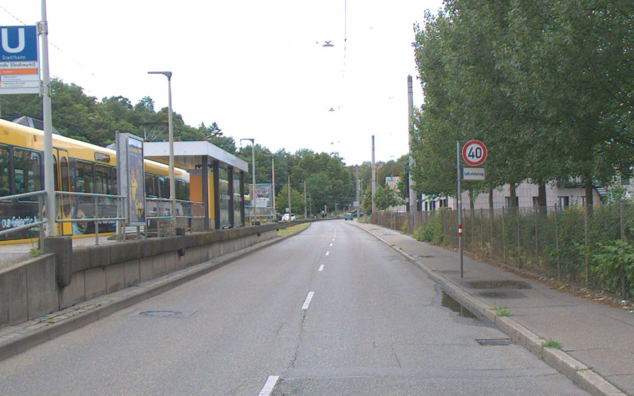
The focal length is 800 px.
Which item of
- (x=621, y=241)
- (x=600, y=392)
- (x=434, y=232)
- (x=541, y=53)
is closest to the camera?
(x=600, y=392)

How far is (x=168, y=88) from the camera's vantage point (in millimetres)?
21559

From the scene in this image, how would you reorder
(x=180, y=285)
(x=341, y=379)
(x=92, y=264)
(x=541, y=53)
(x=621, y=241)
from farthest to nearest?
1. (x=180, y=285)
2. (x=541, y=53)
3. (x=92, y=264)
4. (x=621, y=241)
5. (x=341, y=379)

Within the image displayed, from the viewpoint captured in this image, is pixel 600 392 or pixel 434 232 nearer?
pixel 600 392

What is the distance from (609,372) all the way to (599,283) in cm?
780

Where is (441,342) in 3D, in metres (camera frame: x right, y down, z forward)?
(1.64, 1.81, 10.43)

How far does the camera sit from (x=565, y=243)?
16.5 metres

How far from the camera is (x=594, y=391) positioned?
7.26 meters

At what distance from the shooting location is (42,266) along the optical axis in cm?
1184

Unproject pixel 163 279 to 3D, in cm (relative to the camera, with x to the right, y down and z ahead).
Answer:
(-349, 178, 1846)

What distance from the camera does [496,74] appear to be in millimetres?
17313

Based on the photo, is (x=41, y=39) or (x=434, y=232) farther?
(x=434, y=232)

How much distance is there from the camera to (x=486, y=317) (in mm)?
12973

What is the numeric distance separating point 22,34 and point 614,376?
987 cm

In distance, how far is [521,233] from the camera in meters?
21.0

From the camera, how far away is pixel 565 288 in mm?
15855

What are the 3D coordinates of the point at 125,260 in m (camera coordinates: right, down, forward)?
(-3.68, 1.16, 15.74)

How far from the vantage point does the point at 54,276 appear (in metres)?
12.3

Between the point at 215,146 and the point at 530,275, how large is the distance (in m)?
12.2

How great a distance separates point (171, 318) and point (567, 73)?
28.0 ft

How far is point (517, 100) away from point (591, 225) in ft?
8.81

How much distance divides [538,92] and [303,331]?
641 cm
